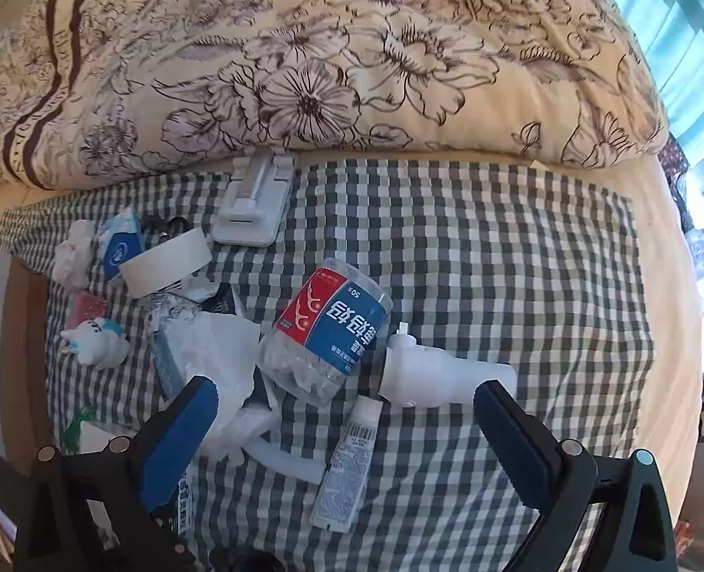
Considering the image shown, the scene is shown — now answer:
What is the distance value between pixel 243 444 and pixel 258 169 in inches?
9.23

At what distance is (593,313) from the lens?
216 mm

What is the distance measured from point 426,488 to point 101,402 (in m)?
0.306

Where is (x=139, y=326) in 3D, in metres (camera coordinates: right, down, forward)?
(-0.196, 0.037, 0.233)

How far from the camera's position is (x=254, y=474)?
196 mm

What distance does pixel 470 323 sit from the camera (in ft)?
0.724

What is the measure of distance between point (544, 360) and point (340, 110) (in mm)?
259

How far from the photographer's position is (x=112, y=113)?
9.08 inches

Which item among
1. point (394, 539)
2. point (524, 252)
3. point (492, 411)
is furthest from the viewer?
point (524, 252)

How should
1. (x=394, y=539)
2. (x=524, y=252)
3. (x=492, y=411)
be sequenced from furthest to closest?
(x=524, y=252) > (x=394, y=539) > (x=492, y=411)

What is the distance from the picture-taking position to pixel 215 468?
7.77 inches

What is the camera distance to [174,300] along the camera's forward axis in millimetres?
190

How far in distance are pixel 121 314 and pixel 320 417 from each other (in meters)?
0.215

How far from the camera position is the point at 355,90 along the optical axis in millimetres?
208

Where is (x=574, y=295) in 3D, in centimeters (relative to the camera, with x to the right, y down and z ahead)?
(19.6, 0.8, 21.9)

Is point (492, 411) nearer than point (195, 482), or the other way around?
point (492, 411)

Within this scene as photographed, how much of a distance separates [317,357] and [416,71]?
228mm

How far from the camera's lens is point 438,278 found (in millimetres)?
231

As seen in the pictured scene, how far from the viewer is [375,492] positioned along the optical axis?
190 mm

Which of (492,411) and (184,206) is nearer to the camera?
(492,411)

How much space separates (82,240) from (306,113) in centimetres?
28.6

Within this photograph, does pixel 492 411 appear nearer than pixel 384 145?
Yes

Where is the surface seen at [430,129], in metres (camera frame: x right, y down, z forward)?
(0.063, -0.125, 0.216)
